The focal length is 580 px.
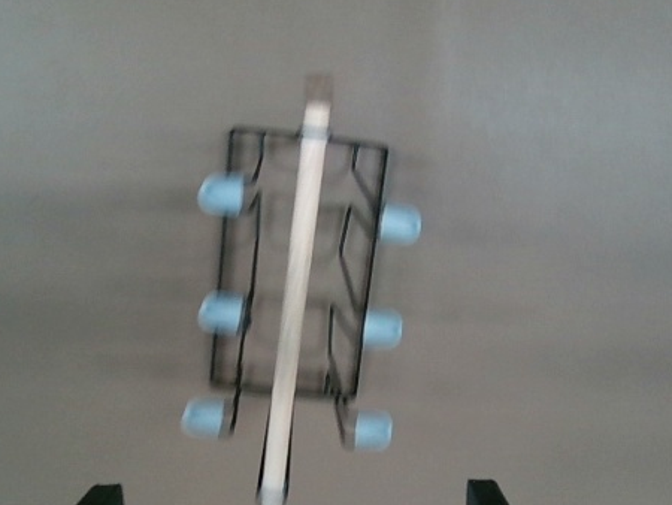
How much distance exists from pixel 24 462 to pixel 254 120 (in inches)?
14.78

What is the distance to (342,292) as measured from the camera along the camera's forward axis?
1.671 ft

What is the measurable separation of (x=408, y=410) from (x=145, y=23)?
1.311ft

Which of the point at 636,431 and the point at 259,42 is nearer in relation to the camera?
the point at 259,42

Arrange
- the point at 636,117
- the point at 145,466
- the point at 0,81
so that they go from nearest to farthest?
the point at 0,81
the point at 636,117
the point at 145,466

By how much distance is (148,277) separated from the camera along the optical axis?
0.50 metres

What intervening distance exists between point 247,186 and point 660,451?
469mm

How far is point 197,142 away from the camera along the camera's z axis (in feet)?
1.58

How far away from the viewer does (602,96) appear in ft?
1.61

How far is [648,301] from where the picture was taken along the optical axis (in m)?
0.53

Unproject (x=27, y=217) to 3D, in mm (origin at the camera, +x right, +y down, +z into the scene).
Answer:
(-259, -29, 483)

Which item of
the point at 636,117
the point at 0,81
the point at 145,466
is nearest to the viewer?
the point at 0,81

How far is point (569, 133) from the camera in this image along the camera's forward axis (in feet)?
1.62

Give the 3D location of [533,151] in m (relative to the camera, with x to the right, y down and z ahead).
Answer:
(0.169, -0.086, 0.496)

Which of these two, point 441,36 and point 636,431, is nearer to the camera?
point 441,36

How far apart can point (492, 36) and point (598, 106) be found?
0.358ft

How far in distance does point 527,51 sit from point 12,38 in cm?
41.4

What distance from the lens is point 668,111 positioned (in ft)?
1.63

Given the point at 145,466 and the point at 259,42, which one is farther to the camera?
the point at 145,466

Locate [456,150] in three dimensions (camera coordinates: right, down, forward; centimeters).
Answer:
(10.2, -8.6, 49.3)

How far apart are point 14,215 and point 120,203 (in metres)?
0.09

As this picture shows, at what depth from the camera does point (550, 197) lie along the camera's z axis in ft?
1.66

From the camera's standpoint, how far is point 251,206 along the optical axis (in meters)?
0.49
